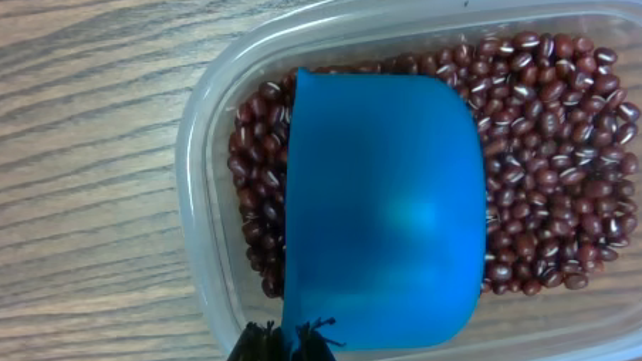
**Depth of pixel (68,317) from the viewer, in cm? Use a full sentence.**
The camera sees pixel (68,317) at a depth of 19.7 centimetres.

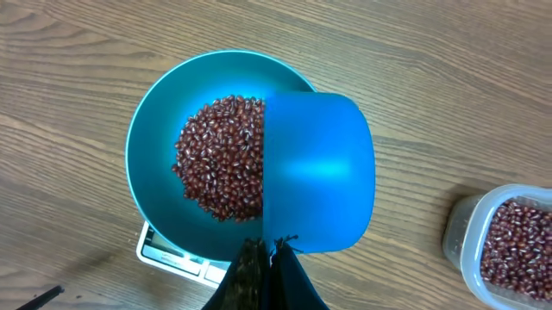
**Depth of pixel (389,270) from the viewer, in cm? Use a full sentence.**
The camera sees pixel (389,270) at a depth of 31.9 centimetres.

